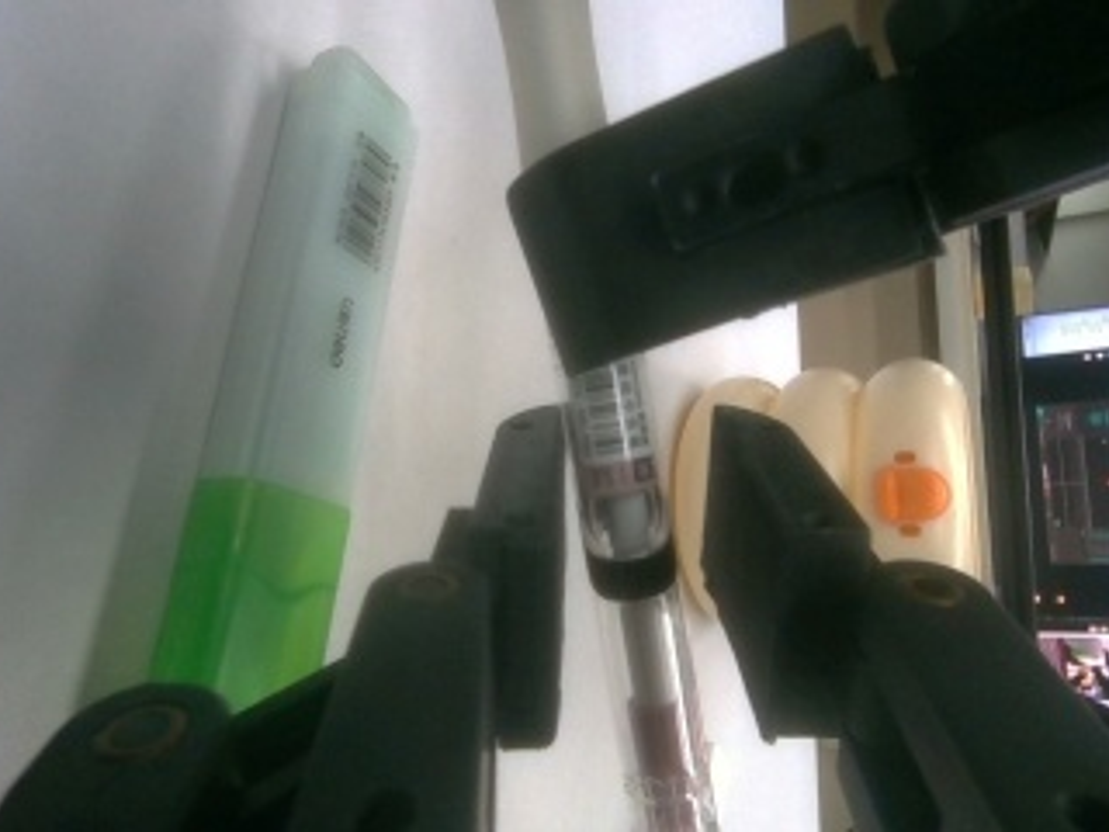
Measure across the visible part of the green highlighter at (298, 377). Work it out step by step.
Real size ≈ 2.2 cm
Edges: (227, 360), (365, 394)
Apparent size = √((365 − 227)² + (394 − 360)²) = 142 px
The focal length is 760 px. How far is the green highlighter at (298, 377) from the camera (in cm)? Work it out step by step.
Distance from the camera = focal length × real size ÷ apparent size = 760 × 2.2 ÷ 142 = 11.8 cm
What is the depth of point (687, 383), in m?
0.305
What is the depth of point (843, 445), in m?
0.250
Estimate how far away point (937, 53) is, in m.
0.060
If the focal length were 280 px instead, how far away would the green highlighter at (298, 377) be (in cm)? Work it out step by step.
Distance from the camera = focal length × real size ÷ apparent size = 280 × 2.2 ÷ 142 = 4.3 cm
